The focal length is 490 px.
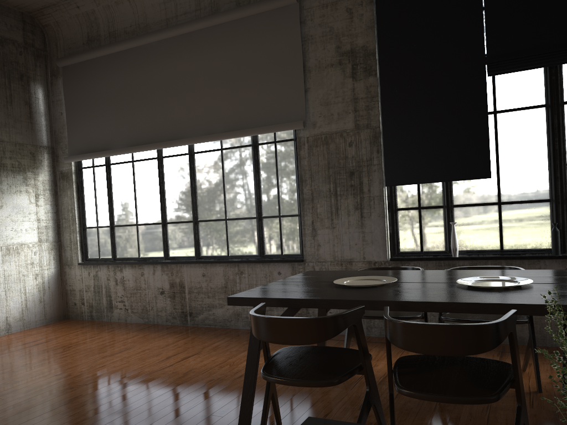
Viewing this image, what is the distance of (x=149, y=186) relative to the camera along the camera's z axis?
7871 mm

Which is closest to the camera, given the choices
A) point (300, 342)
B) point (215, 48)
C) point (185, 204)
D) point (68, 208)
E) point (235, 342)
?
point (300, 342)

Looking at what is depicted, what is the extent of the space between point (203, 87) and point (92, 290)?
3.97m

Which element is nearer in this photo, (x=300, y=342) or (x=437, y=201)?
(x=300, y=342)

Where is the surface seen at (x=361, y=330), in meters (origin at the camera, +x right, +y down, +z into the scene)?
(0.51, 0.66, 3.17)

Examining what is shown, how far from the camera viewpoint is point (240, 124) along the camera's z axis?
6.89 metres

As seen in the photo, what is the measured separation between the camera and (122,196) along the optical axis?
8.13 metres

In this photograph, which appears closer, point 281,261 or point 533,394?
point 533,394

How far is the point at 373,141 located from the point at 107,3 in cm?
493

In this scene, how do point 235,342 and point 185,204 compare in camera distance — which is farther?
point 185,204

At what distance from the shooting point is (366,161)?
20.2ft

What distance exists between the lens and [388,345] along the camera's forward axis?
307 cm

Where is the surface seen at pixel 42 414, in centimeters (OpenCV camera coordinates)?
(-209, 162, 427)

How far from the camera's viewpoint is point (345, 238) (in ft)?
20.8

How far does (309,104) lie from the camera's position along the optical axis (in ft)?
21.2

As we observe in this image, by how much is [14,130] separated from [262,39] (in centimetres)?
439

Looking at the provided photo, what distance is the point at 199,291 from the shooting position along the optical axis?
24.3ft

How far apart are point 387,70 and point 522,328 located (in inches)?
134

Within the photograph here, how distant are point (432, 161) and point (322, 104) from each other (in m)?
1.60

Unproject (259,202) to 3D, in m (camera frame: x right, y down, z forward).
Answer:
(-0.34, -0.36, 6.97)

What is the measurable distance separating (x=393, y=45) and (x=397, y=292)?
364 centimetres

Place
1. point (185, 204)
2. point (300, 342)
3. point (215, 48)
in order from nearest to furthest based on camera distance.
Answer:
point (300, 342) < point (215, 48) < point (185, 204)

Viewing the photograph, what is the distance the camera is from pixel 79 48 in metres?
8.25
